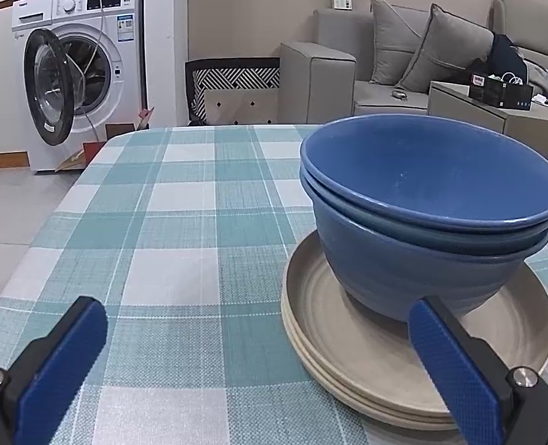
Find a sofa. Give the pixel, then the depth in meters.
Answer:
(329, 79), 1.258 meters

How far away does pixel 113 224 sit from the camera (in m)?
0.36

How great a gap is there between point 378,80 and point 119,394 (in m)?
1.86

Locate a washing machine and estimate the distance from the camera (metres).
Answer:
(81, 76), 1.191 metres

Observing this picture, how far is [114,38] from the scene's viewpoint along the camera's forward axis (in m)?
1.26

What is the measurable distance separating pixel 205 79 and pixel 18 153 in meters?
1.11

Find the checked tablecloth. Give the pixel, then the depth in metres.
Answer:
(171, 226), 0.359 metres

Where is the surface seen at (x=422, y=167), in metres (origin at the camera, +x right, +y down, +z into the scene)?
(0.117, -0.041, 0.270)

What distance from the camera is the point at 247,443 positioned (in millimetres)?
172

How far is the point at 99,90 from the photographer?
1373 mm

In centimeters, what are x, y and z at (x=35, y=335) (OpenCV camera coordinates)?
(-17.0, 8.5, 21.6)

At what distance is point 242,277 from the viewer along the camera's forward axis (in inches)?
11.73

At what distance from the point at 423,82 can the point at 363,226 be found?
1.70m

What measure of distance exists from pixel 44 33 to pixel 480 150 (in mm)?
1401

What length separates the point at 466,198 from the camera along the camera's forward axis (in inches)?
9.90

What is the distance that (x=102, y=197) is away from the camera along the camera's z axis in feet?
1.33

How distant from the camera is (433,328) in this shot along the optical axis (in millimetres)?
100

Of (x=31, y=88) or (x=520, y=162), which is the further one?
(x=31, y=88)

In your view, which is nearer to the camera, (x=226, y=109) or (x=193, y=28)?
(x=193, y=28)
